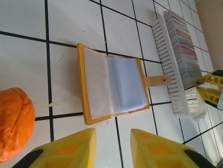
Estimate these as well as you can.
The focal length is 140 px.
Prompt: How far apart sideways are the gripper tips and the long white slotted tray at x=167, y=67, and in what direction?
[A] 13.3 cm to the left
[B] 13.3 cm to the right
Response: [B] 13.3 cm to the right

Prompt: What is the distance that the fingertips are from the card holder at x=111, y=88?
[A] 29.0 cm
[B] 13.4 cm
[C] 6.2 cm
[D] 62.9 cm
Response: [B] 13.4 cm

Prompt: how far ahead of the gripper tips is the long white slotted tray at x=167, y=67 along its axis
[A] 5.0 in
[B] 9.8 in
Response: [B] 9.8 in

